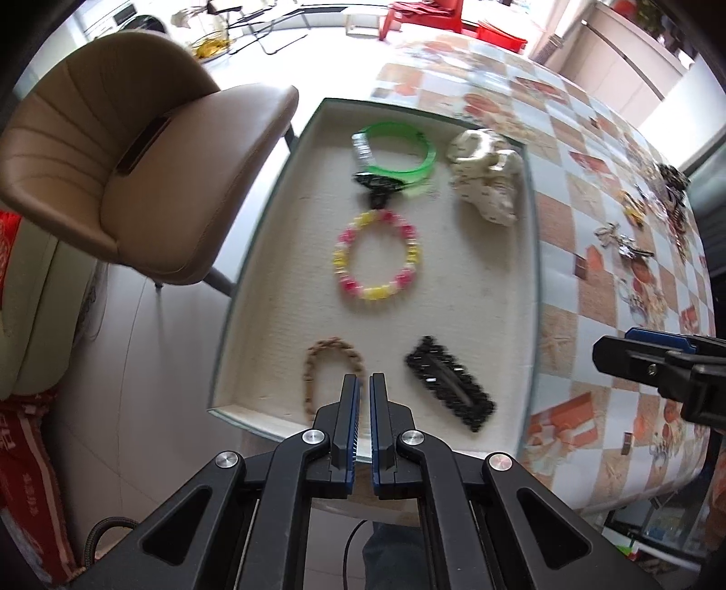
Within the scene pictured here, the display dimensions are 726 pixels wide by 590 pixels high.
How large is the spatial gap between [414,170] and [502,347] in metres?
0.16

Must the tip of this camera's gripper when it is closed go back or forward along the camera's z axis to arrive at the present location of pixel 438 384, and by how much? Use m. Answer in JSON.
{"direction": "forward", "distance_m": 0.053}

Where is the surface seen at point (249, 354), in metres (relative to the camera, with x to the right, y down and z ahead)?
(-0.085, 0.032, 0.191)

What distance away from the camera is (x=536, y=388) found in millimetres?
197

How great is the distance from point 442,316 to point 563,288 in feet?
0.44

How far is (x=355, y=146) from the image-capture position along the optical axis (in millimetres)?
221

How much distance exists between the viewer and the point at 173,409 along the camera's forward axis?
704 millimetres

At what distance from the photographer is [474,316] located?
0.20 m

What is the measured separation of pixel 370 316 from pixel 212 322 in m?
0.74

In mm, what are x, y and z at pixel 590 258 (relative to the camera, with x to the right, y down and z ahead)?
(241, -55, 226)

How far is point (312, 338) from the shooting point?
0.20 m

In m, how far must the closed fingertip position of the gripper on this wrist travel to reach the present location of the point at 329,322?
0.08

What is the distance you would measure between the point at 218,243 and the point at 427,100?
0.36 metres

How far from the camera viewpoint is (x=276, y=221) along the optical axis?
20.3 centimetres

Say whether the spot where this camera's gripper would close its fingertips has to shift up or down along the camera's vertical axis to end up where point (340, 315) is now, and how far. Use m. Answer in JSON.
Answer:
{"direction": "up", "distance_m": 0.031}

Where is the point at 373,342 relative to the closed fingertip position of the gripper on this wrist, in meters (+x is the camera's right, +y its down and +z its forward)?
(0.005, -0.012, 0.066)

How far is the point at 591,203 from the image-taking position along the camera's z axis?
24.4 centimetres

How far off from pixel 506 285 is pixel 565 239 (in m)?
0.11

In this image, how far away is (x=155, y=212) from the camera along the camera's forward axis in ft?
1.19

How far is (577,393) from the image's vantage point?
0.20 metres

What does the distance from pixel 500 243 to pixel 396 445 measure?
0.672ft

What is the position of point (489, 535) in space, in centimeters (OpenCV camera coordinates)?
(3.0, 5.5, 4.6)

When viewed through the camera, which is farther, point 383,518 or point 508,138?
point 508,138

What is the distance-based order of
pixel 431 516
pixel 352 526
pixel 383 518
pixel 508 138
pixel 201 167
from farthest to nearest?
1. pixel 352 526
2. pixel 201 167
3. pixel 508 138
4. pixel 383 518
5. pixel 431 516

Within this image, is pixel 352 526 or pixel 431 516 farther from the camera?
pixel 352 526

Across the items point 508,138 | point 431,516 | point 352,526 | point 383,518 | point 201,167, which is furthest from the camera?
point 352,526
